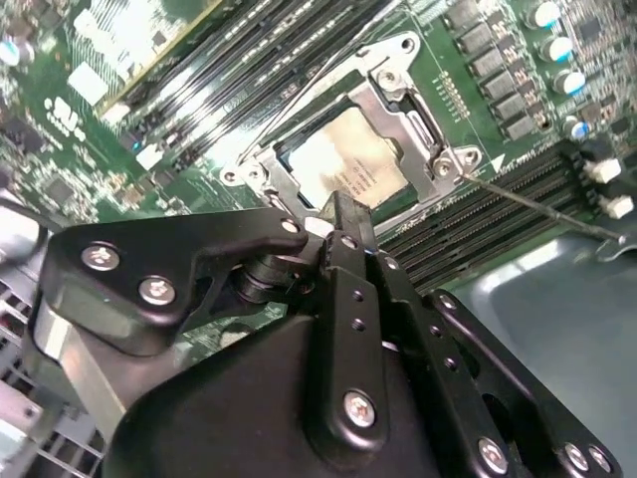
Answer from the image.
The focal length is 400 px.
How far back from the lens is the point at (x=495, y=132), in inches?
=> 6.7 inches
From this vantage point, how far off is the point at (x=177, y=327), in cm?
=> 7.0 centimetres
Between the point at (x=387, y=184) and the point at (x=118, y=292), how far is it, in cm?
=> 13.3 centimetres
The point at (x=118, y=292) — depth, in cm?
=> 6.6 centimetres
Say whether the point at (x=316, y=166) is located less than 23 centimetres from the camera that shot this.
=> Yes
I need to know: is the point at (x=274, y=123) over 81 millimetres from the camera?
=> Yes
